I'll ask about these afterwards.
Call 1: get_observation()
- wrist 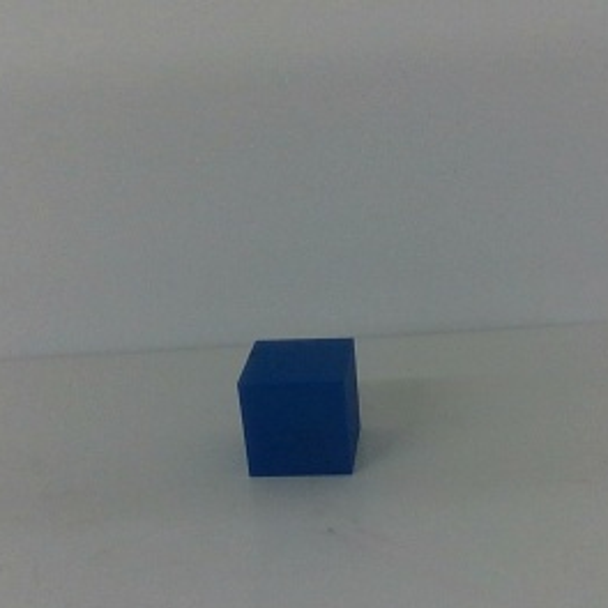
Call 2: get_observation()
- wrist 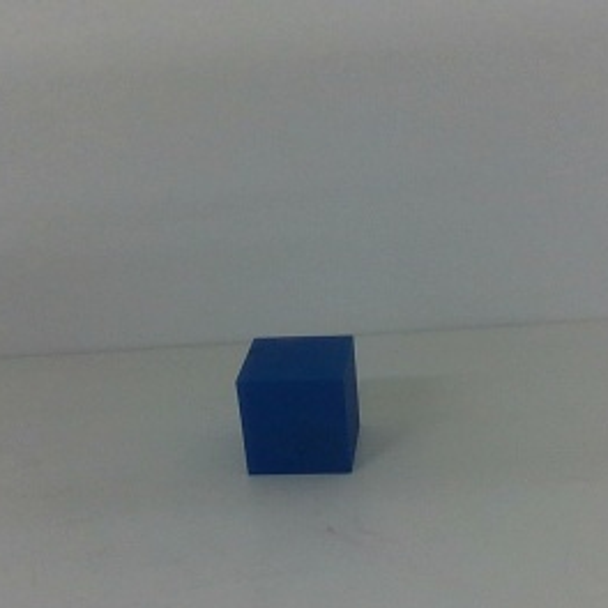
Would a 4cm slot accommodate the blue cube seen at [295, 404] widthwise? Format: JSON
{"value": false}

